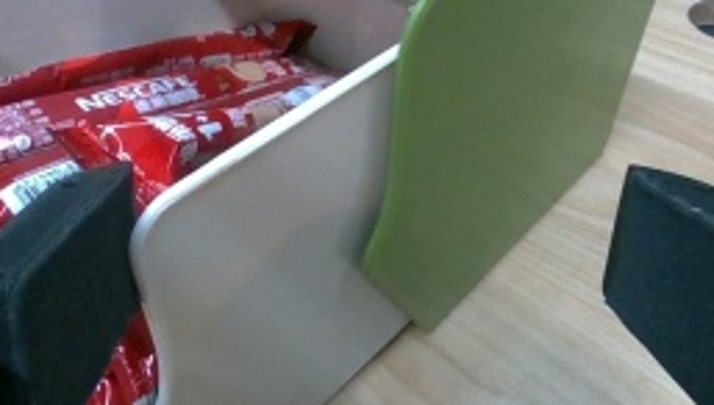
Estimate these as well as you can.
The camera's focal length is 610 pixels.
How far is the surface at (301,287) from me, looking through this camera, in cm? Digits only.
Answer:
13.1
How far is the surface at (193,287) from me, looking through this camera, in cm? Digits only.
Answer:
9.6
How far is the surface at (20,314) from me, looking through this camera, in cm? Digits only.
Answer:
6.0
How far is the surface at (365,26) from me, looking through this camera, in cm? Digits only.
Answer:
22.5
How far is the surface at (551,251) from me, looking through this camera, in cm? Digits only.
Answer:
22.9
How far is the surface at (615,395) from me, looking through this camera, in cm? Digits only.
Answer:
19.1
